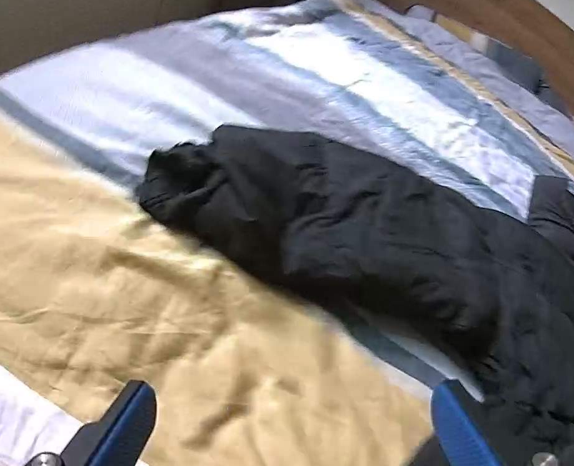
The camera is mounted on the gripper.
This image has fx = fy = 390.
For this image, determine the depth of pixel (x=281, y=402). Measure in inches.
9.8 inches

Point to a sleeve cuff, then give the depth in inches. Don't guess: give 'missing' if it isn't shown.
(x=179, y=173), 12.7 inches

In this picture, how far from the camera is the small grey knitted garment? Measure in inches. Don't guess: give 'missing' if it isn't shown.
missing

Estimate how far pixel (x=183, y=447) lies from pixel (x=48, y=286) in the physical scene. Measure in inches.
5.7 inches

